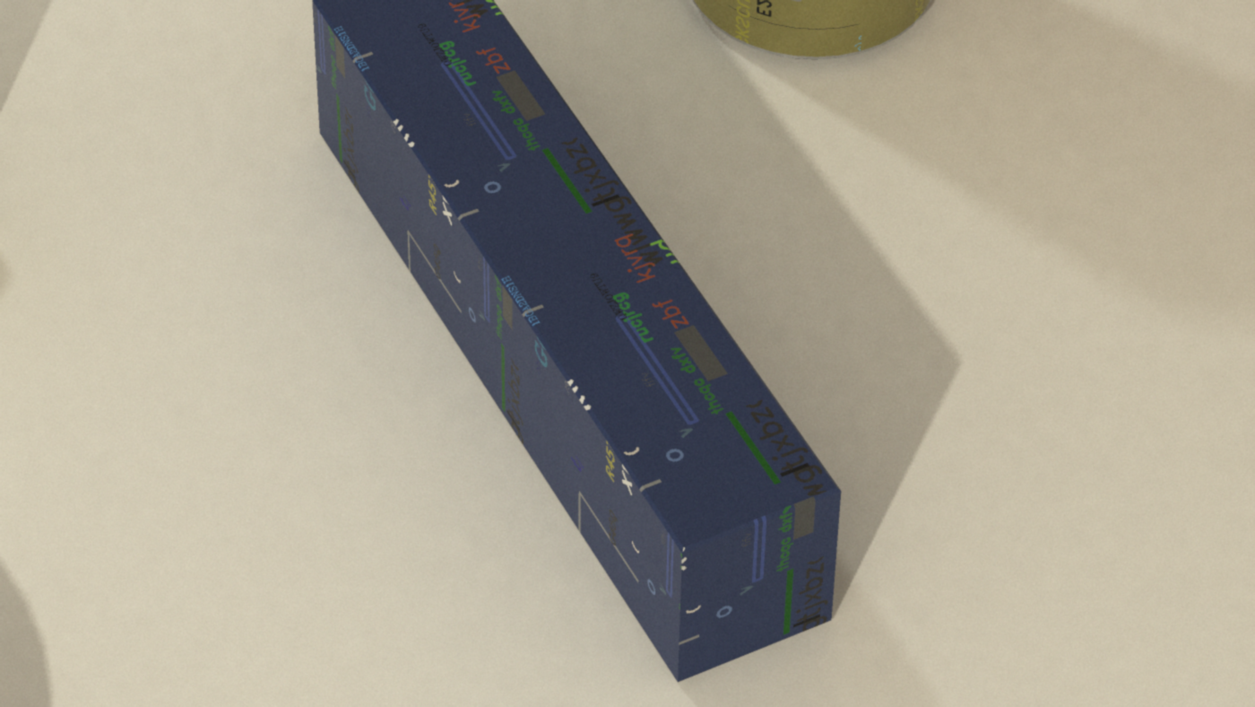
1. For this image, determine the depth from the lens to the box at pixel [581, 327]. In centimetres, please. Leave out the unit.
100.3
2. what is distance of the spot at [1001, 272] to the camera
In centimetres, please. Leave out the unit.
108.1
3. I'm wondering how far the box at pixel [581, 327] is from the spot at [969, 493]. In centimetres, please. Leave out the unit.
10.4
